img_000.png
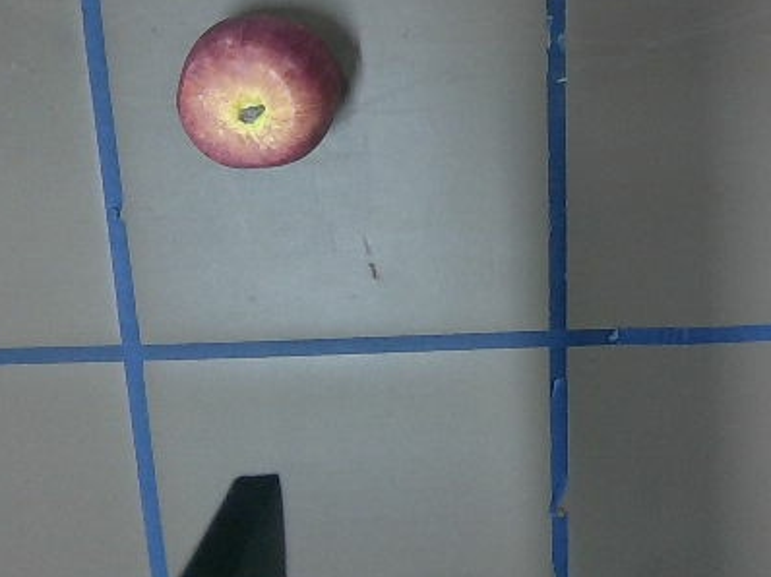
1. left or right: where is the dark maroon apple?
Left.
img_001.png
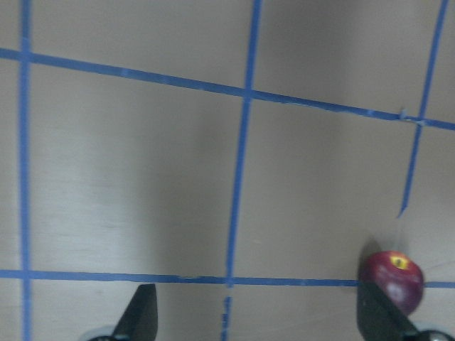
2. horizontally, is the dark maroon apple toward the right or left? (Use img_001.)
Right.
